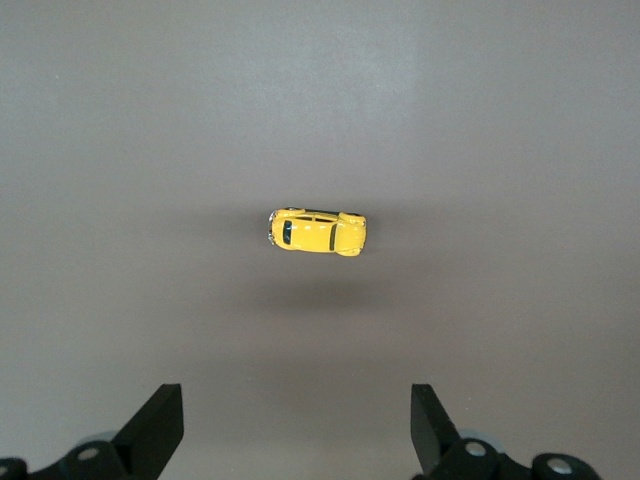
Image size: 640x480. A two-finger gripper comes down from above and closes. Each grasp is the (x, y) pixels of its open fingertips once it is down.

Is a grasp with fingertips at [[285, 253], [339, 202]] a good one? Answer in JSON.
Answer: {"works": true}

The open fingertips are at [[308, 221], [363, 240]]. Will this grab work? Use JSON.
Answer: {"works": false, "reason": "too_narrow"}

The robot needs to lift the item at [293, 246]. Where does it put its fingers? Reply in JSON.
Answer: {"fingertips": [[313, 255], [320, 202]]}

